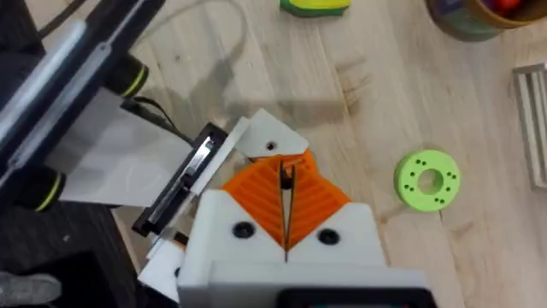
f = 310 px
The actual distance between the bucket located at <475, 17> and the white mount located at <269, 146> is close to 29cm.
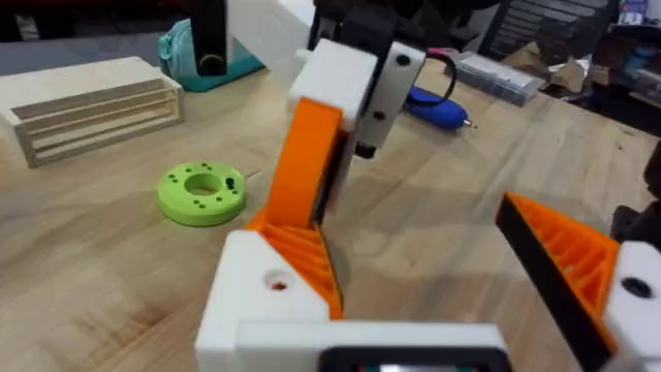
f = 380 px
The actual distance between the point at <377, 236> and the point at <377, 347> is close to 30cm.
